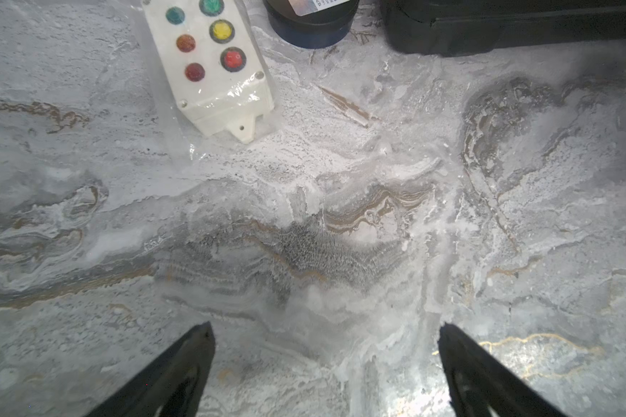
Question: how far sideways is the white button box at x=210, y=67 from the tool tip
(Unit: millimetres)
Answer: From here, 73 millimetres to the left.

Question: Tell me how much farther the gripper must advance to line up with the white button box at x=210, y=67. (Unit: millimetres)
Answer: Around 110 millimetres to go.

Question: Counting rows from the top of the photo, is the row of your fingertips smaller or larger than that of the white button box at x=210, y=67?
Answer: The row number is larger for the fingertips.

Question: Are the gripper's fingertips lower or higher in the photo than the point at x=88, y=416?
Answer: The gripper's fingertips are higher in the photo.

